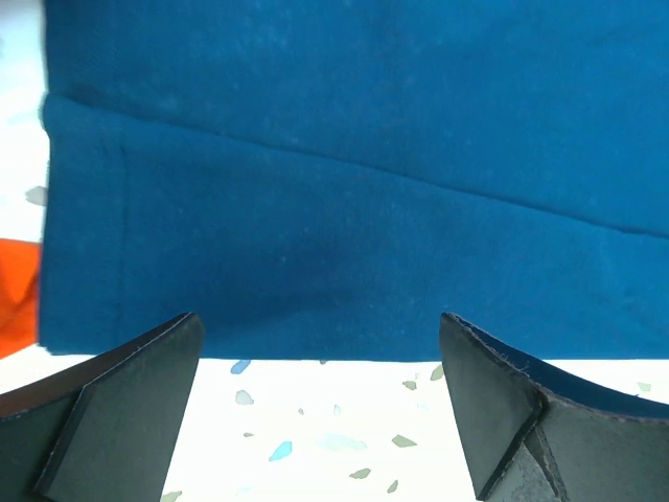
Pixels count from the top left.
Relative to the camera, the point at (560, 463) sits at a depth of 69 mm.
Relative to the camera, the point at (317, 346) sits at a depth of 210 mm.
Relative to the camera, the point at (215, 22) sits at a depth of 166 mm.
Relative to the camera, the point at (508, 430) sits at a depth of 90 mm.
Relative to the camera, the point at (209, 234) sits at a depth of 185 mm.
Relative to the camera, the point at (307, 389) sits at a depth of 216 mm.
